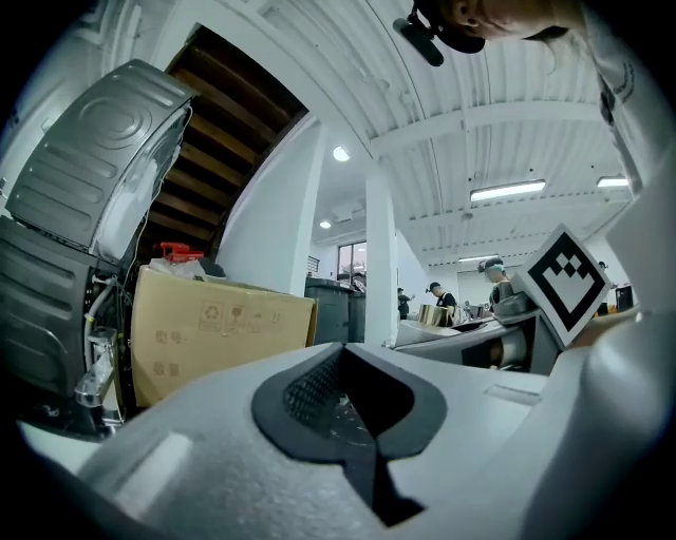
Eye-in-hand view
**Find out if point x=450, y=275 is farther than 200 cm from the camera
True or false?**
true

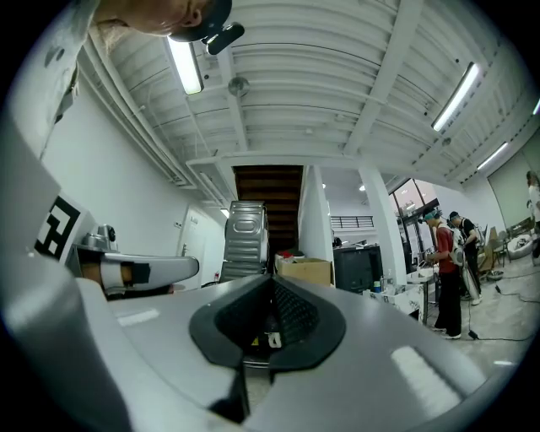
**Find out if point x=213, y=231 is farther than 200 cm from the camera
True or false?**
true

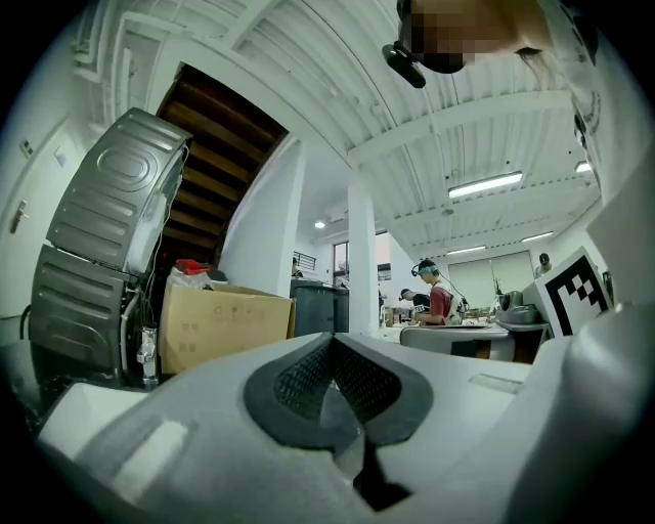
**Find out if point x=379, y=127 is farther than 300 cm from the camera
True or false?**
false

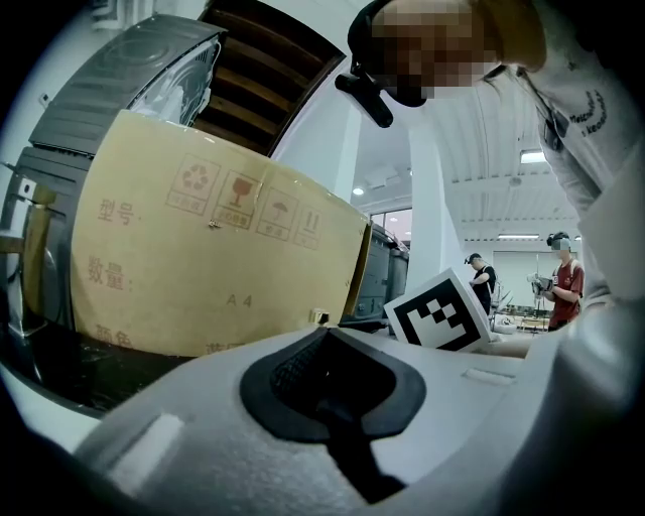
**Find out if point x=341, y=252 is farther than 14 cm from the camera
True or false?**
true

